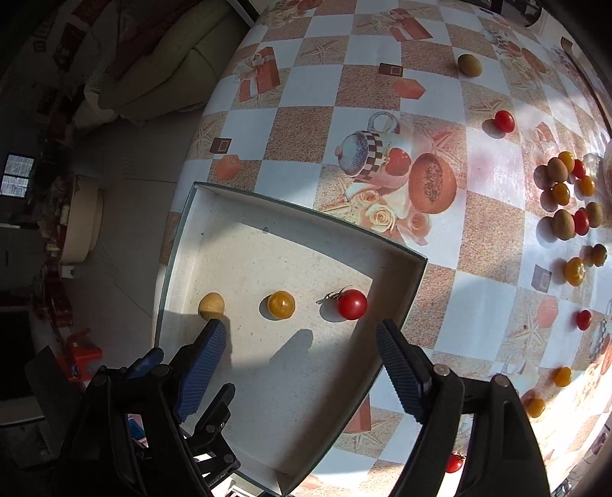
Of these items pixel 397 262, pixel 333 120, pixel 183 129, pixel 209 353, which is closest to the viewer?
pixel 209 353

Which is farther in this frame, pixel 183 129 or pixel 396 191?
pixel 183 129

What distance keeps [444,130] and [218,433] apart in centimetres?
30.4

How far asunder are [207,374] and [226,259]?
147 mm

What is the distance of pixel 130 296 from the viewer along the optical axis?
1200 millimetres

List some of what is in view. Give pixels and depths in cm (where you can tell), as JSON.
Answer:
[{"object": "lone fruit", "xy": [469, 65]}, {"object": "shiny tablecloth", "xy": [344, 96], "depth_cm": 18.8}]

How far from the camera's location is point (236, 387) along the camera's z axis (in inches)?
8.45

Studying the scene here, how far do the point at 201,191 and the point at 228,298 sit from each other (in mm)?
109

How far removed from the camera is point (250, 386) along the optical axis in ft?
0.685

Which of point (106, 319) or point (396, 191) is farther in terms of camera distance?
point (106, 319)

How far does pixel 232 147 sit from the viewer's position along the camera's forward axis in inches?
8.96

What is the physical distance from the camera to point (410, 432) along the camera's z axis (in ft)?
0.515

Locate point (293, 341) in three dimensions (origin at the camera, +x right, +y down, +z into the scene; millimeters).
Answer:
(-6, 70, 195)

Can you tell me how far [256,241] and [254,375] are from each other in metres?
0.130

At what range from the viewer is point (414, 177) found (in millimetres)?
166

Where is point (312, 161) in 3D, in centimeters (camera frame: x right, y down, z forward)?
(1.1, -9.0, 19.8)

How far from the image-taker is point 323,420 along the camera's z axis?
184mm

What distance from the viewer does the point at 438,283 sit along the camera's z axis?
15.9cm
